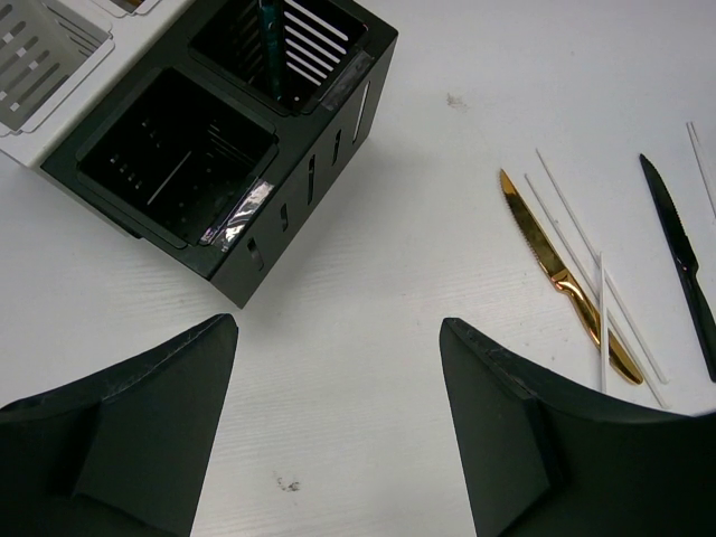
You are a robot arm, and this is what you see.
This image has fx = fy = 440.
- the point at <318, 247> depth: 36.0 centimeters
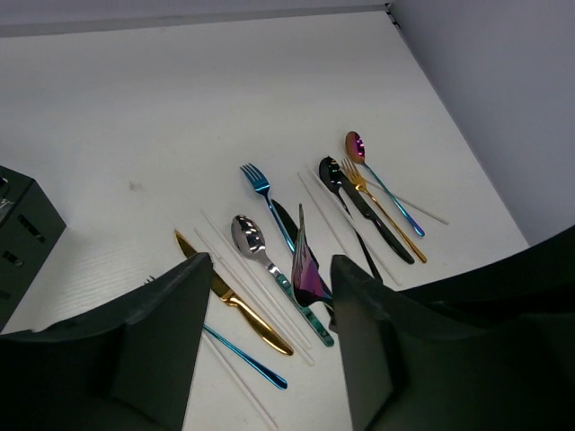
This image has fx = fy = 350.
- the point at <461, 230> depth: 60.9 centimeters
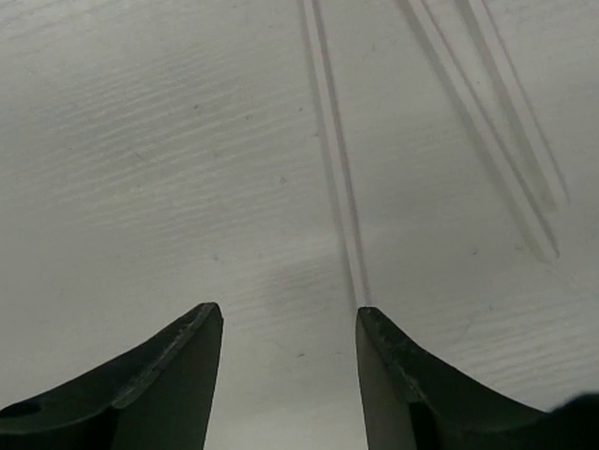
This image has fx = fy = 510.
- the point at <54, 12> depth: 16.8 centimeters
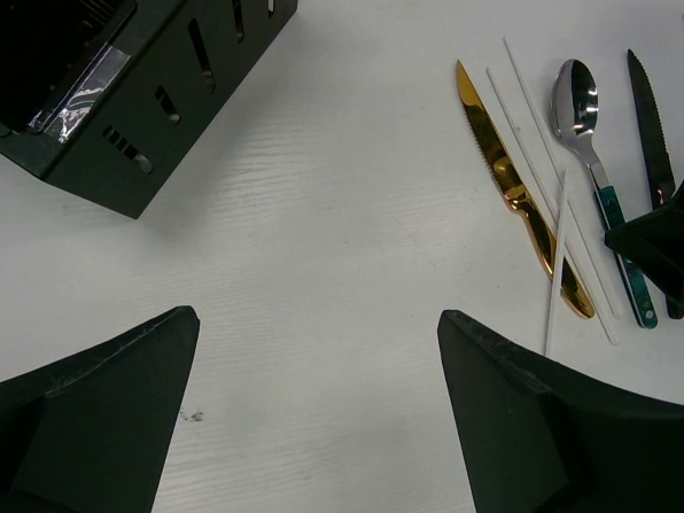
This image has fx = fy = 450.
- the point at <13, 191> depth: 28.5 centimeters
